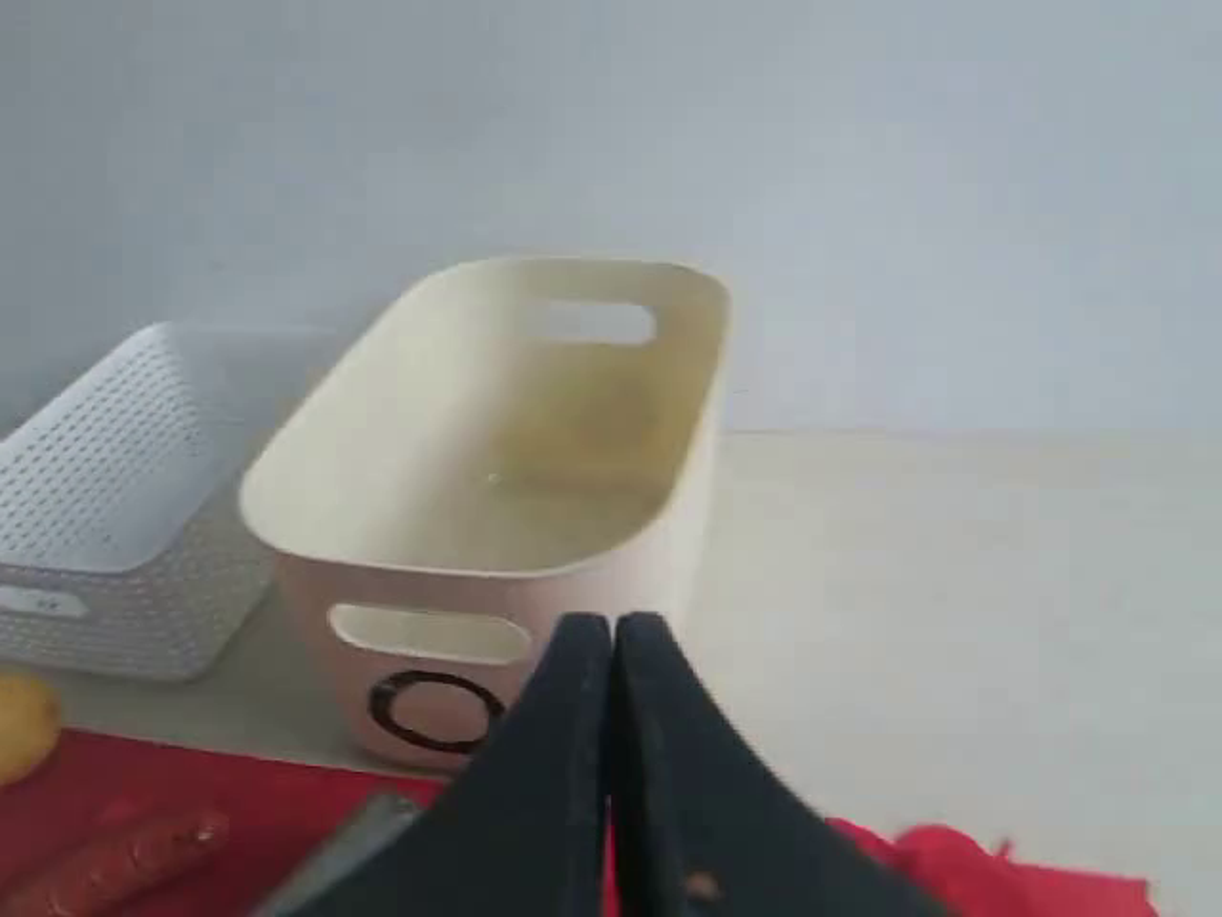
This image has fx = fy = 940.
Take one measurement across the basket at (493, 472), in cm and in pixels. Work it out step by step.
Physical span ≈ 24.1 cm
Edge pixels: (296, 621), (724, 332)
Apparent span = √((724 − 296)² + (621 − 332)²) = 516 px
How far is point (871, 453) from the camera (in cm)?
58.3
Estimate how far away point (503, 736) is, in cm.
8.5
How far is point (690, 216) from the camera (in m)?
0.527
